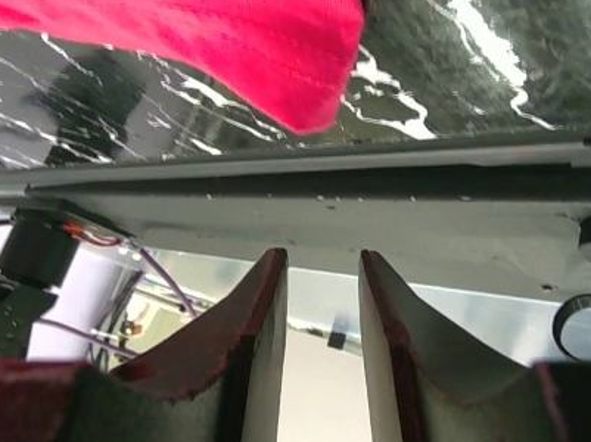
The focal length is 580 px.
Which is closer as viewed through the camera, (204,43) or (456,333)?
(456,333)

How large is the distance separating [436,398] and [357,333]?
2.640ft

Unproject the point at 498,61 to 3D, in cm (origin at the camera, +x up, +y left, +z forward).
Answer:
(3.5, -4.4, 12.1)

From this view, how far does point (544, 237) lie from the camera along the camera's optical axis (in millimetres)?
210

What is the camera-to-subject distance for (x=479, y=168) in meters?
0.20

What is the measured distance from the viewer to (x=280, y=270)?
0.13 meters

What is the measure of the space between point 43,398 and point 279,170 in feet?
0.76

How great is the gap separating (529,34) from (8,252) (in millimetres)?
537

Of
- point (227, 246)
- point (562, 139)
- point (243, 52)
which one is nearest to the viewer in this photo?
point (243, 52)

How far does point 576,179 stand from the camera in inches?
6.92

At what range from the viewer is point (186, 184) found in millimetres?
331

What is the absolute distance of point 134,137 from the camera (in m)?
0.26

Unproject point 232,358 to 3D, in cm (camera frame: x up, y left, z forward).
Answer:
(-1.9, 0.9, 8.3)

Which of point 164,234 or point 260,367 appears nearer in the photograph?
point 260,367

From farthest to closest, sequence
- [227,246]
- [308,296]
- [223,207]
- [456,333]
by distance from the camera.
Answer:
1. [308,296]
2. [227,246]
3. [223,207]
4. [456,333]

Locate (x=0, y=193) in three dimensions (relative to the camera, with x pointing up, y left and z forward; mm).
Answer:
(28, 293, 588)

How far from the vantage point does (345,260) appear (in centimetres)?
35.4

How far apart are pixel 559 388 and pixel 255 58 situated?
0.373 ft

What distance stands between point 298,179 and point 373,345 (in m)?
0.16

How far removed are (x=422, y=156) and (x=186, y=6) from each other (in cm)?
10.6

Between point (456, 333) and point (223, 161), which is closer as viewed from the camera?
point (456, 333)

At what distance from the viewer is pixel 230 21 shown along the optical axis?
5.17 inches

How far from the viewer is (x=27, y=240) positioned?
54.3cm
